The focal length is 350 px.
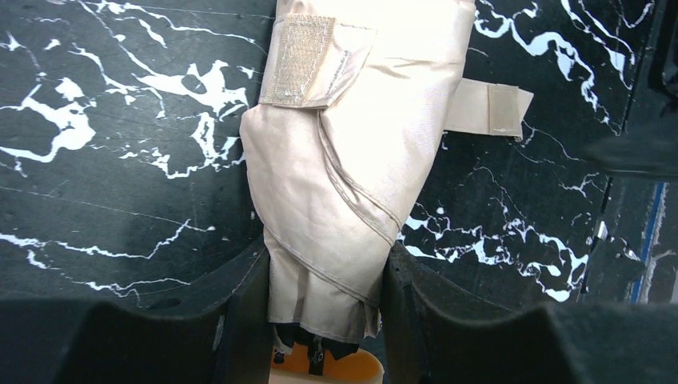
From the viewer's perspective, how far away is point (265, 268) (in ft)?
0.36

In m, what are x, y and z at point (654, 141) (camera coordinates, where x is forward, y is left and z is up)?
(0.104, -0.098, 0.017)

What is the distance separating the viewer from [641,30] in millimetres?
265

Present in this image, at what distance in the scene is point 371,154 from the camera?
0.338ft

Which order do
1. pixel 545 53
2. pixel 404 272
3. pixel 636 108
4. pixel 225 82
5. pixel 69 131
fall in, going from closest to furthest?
pixel 404 272
pixel 69 131
pixel 225 82
pixel 545 53
pixel 636 108

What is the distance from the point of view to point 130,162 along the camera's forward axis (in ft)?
0.42

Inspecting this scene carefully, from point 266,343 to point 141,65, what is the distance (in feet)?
0.36

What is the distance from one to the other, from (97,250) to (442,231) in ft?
0.53

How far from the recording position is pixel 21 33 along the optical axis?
0.11 metres

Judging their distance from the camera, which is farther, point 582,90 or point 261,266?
point 582,90

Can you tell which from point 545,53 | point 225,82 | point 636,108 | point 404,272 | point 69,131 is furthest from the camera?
point 636,108

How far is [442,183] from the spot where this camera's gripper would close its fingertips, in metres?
0.08

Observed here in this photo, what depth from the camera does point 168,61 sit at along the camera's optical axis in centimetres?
13.3

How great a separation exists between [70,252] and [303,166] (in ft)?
0.30

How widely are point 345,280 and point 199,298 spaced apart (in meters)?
0.05

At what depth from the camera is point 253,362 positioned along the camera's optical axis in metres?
0.10

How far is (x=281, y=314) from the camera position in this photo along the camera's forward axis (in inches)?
4.36

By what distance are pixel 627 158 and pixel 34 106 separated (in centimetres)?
19.3

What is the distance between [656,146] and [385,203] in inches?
3.28

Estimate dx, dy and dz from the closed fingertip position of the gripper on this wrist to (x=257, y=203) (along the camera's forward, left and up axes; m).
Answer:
(-0.035, 0.023, 0.015)

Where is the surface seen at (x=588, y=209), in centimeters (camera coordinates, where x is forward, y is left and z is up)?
(24.8, -18.6, -1.0)

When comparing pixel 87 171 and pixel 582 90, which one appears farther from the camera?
pixel 582 90

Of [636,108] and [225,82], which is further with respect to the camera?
[636,108]

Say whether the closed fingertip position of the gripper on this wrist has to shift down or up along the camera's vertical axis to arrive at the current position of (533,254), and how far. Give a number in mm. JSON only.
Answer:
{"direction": "down", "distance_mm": 21}

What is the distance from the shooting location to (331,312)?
10.9cm

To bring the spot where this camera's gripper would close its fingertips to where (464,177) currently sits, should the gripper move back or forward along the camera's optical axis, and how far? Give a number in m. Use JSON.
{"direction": "forward", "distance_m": 0.048}

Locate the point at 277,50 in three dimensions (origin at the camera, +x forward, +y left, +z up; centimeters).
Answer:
(11.2, 1.8, 4.7)
